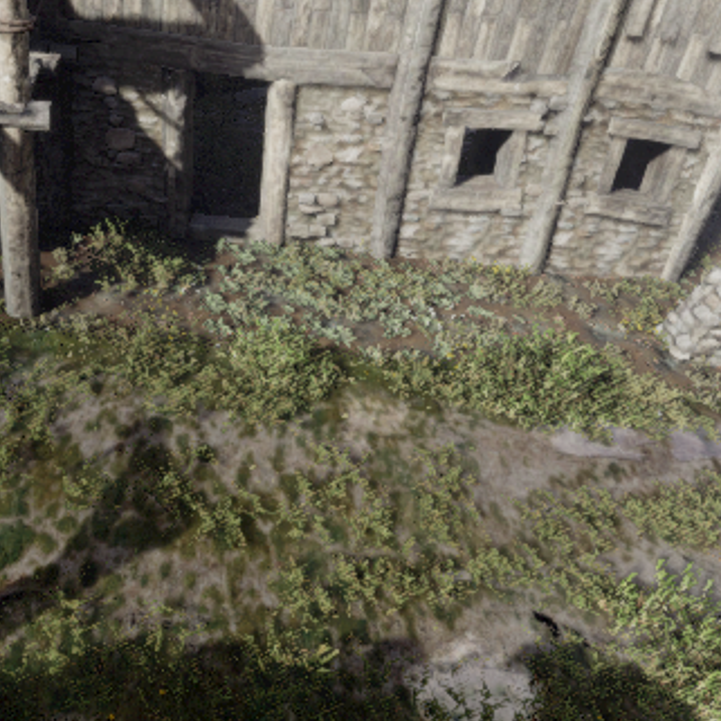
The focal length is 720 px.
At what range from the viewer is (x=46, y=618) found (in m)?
5.72

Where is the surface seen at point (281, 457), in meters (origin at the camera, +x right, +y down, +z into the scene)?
(-0.90, 1.06, 7.81)

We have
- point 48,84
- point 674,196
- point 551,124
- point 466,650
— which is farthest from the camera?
point 674,196

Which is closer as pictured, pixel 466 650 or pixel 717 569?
pixel 466 650

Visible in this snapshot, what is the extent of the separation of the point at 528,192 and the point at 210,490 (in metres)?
7.04

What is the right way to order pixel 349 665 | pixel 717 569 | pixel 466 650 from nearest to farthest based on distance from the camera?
pixel 349 665 < pixel 466 650 < pixel 717 569

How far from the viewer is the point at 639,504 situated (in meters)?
8.49

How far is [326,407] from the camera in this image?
8.53 metres

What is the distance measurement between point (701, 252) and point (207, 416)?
10.3 m

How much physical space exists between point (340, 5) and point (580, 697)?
27.3ft

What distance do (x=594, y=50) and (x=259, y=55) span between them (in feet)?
14.7

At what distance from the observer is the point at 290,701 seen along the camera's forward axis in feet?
19.0

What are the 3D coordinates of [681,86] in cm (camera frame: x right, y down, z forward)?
(432, -379, 1108)

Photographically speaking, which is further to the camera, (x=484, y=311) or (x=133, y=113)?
(x=484, y=311)

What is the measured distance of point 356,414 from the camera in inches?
337

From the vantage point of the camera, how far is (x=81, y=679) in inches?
216

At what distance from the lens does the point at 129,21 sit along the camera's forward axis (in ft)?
29.4

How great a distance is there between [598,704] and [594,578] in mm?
1271

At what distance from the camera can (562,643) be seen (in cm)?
693

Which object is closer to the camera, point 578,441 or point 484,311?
point 578,441

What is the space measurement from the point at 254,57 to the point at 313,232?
2703mm

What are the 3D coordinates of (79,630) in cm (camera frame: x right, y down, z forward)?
(-237, 227, 567)

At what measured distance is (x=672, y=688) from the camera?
6.84m
